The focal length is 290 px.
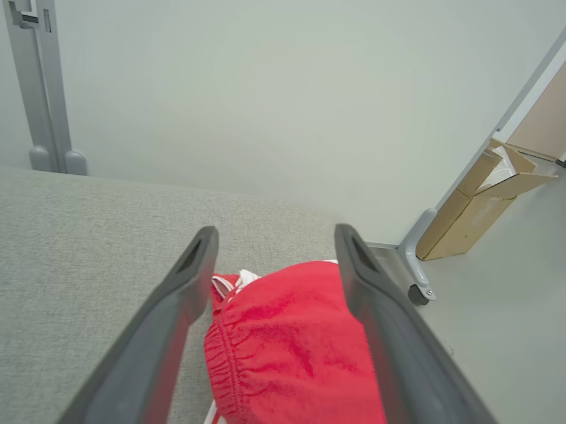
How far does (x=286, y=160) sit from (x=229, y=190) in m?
0.163

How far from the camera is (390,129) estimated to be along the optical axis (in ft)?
2.344

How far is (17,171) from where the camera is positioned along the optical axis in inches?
13.23

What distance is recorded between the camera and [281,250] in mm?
358

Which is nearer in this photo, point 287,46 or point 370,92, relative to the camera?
point 287,46

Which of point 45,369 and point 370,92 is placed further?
point 370,92

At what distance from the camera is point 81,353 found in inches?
7.72

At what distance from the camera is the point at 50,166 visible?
595 millimetres

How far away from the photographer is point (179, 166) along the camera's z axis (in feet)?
2.168

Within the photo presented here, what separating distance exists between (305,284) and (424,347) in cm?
15.8

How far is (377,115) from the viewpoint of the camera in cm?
68.2

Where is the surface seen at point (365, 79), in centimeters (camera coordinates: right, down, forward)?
(17.3, -28.1, 62.2)

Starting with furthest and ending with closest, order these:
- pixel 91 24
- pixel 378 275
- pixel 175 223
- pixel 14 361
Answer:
pixel 91 24 → pixel 175 223 → pixel 14 361 → pixel 378 275

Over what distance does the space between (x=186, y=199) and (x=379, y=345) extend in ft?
1.149

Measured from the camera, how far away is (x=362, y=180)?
0.794 metres

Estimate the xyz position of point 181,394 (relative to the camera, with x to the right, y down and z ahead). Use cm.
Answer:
(-7.2, 12.9, 20.0)

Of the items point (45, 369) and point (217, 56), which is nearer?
point (45, 369)

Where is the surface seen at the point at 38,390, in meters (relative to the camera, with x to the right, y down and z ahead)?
(-0.157, 0.116, 0.171)

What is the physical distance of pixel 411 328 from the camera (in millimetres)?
71

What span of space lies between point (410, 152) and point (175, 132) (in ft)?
1.903

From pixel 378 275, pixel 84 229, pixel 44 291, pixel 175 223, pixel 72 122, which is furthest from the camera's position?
pixel 72 122

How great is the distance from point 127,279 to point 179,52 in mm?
447

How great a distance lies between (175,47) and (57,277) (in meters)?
0.453
